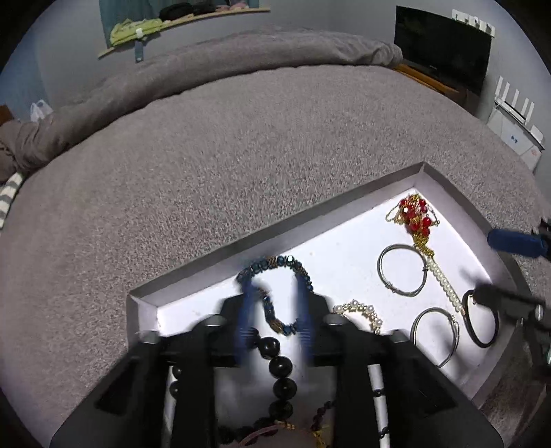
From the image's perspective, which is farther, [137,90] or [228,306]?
[137,90]

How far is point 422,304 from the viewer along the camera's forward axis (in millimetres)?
126

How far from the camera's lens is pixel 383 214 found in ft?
0.57

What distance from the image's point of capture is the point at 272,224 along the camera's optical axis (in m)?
0.14

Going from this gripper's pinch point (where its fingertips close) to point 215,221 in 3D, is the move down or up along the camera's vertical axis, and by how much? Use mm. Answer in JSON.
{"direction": "up", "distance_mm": 41}

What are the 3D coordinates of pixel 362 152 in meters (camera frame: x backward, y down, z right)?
(-0.236, -0.094, 0.107)

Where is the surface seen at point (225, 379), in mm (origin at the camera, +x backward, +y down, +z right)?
(-110, 99, -33)

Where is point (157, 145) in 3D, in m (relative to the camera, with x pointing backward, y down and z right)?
(-0.284, -0.132, -0.189)

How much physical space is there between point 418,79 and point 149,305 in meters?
1.47

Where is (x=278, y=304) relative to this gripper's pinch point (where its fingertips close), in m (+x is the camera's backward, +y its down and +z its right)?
(-0.010, 0.018, 0.002)

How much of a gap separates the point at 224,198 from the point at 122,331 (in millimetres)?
160

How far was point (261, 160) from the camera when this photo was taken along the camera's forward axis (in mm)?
233

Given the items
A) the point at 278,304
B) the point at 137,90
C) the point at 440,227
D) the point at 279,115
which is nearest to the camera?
the point at 278,304

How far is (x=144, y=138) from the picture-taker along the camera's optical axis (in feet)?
1.01

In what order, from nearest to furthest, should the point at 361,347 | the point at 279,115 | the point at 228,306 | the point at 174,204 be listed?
the point at 361,347, the point at 228,306, the point at 174,204, the point at 279,115

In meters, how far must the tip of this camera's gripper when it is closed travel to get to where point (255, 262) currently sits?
0.03

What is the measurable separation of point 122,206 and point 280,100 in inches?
12.32

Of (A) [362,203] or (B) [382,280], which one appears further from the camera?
(A) [362,203]

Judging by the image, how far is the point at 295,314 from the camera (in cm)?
13.5

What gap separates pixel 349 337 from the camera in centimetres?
7.0

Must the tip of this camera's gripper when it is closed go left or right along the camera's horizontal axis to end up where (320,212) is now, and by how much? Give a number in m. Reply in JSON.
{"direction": "right", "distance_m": 0.032}

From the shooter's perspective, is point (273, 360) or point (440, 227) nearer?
point (273, 360)

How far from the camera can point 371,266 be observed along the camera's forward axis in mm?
149

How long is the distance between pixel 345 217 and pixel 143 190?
0.759 ft

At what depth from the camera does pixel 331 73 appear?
450mm

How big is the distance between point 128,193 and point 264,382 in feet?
0.84

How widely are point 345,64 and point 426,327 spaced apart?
0.76 meters
